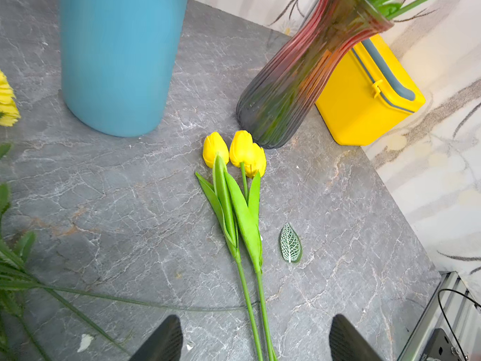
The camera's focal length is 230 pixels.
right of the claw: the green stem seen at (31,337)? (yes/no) No.
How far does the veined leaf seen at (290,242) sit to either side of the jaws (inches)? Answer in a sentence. Lining my fingers up with the veined leaf seen at (290,242) takes a sideways move of 2.0 inches right.
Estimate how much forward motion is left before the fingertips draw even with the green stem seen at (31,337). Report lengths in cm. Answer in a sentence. Along the gripper's pointing direction, the green stem seen at (31,337) lies ahead of the fingertips by 3.7 centimetres.
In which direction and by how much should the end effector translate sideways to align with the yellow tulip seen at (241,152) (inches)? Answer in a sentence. For the fingers to line up with the yellow tulip seen at (241,152), the hand should shift 0.5 inches left.
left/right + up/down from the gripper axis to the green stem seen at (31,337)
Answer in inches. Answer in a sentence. The alignment correction needed for the green stem seen at (31,337) in the gripper's frame is 5.8 inches left and 2.4 inches down.
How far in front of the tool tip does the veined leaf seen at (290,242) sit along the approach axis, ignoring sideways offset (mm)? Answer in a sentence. Counting only the direction the gripper points, the veined leaf seen at (290,242) is ahead of the jaw tips by 196 millimetres.
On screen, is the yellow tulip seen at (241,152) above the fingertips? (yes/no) Yes.
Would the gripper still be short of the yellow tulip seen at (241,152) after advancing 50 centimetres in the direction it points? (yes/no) No.
